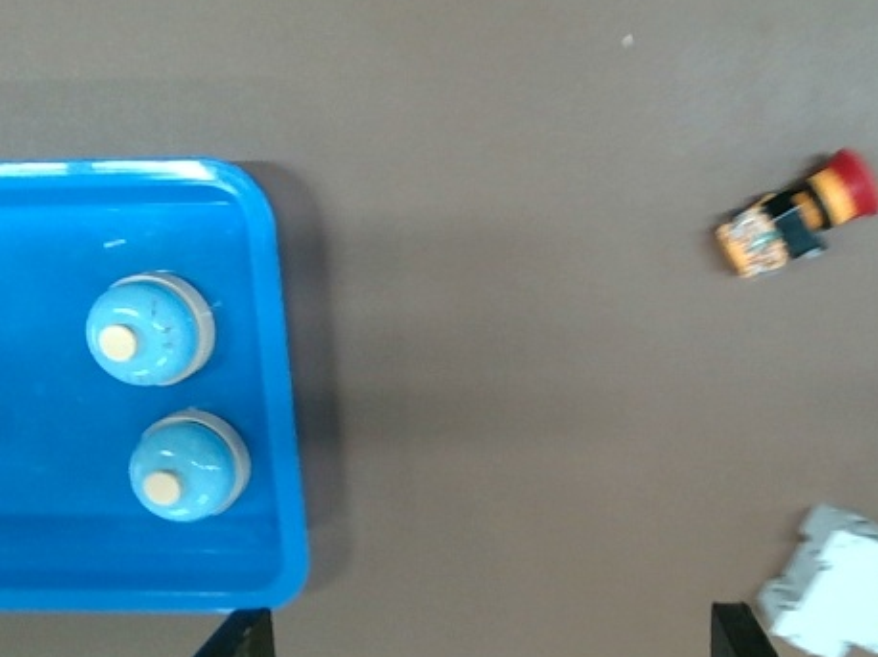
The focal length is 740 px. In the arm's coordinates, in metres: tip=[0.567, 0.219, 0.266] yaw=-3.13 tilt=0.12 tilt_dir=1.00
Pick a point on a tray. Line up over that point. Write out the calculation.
Tray: pixel (35, 523)
Where the gripper would land: (549, 351)
Error right in the picture: about -0.327 m
Error up in the picture: about -0.112 m
Picture right, in the arm's axes = (cos(yaw), sin(yaw)) = (cos(-3.13), sin(-3.13)) = (-1.000, -0.012)
Picture up, in the arm's axes = (-sin(yaw), cos(yaw)) = (0.012, -1.000)
Move = error right * picture right + error up * picture up = -0.327 * (-1.000, -0.012) + (-0.112) * (0.012, -1.000) = (0.326, 0.116) m
New position = tip + move = (0.567, 0.219) + (0.326, 0.116) = (0.893, 0.335) m
Length of the move = sqrt(0.326^2 + 0.116^2) = 0.346 m
Lined up before the move (within 0.02 m)? 0.346 >= 0.02, so no
